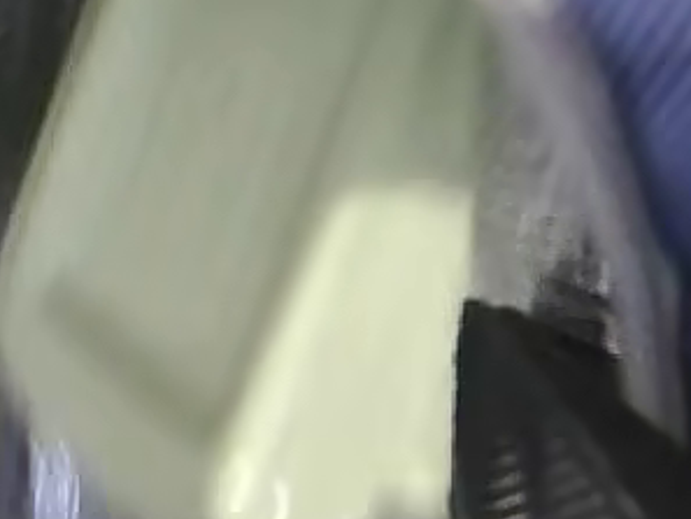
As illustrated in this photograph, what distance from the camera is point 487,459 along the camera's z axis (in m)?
0.109

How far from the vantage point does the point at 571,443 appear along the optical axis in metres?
0.093

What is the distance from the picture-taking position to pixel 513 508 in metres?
0.104

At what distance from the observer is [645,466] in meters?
0.090

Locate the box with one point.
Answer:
[243, 273]
